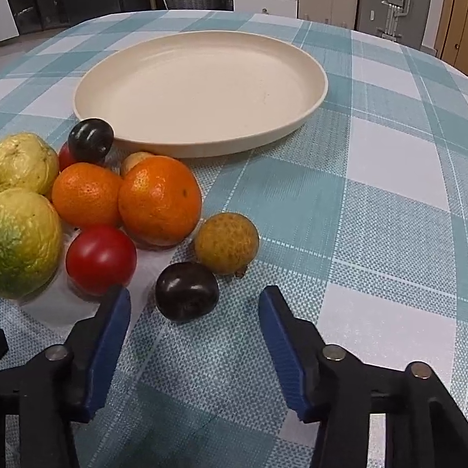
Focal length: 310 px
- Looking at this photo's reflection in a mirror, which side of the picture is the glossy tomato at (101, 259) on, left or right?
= right
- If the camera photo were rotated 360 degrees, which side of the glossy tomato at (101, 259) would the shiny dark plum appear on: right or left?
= right
